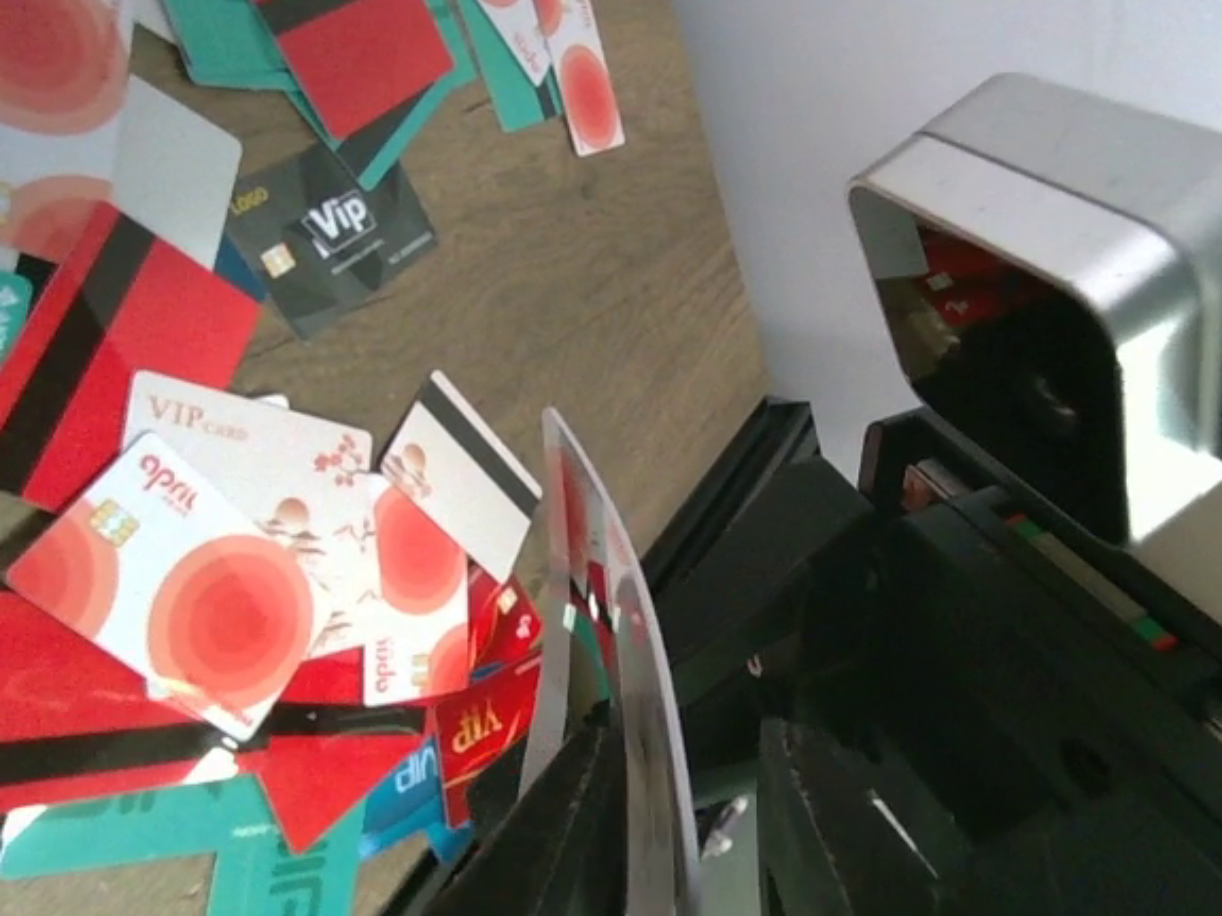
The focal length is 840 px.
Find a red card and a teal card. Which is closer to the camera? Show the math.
Red card: pixel (124, 309), depth ≈ 23.8 cm
Teal card: pixel (521, 103), depth ≈ 40.1 cm
Compare the depths: 23.8 < 40.1
Closer to the camera: red card
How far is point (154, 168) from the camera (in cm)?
24.8
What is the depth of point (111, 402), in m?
0.234
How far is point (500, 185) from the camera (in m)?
0.387
